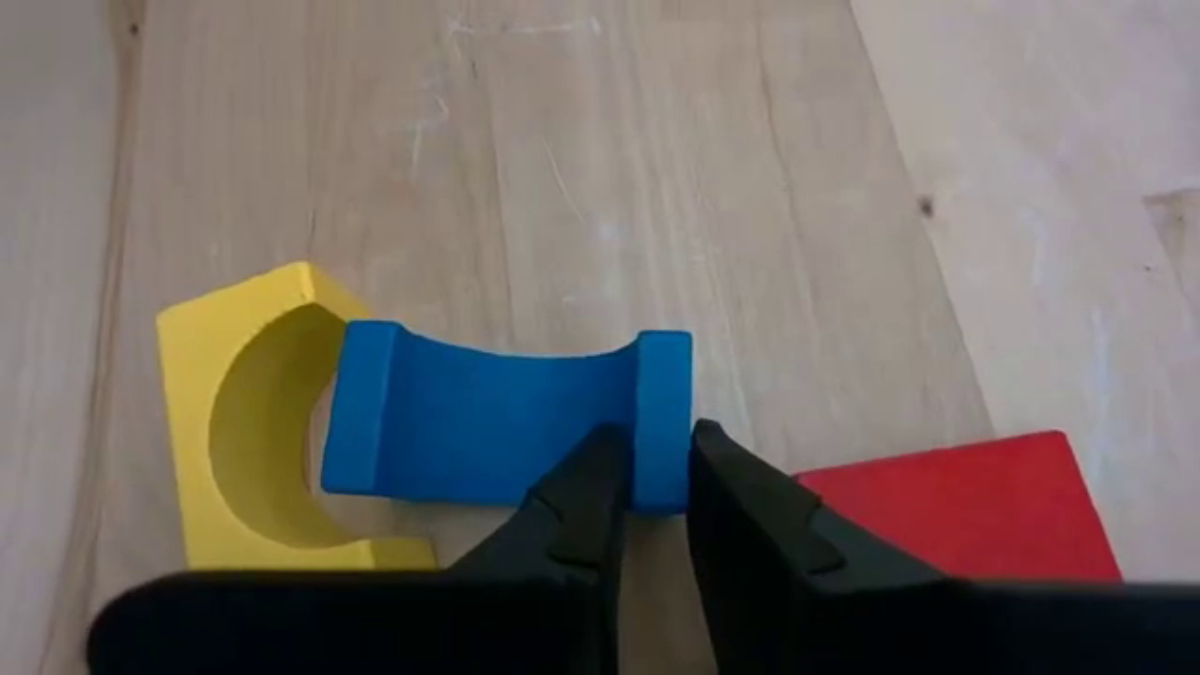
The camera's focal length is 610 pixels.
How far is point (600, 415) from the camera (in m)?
0.12
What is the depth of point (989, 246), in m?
0.13
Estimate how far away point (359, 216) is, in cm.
14.5
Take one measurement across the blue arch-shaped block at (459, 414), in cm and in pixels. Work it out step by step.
Actual size ≈ 6.0 cm
Opposite edges: (333, 410), (691, 422)
Apparent size = sqrt((691 - 333)^2 + (422 - 410)^2) = 358 px
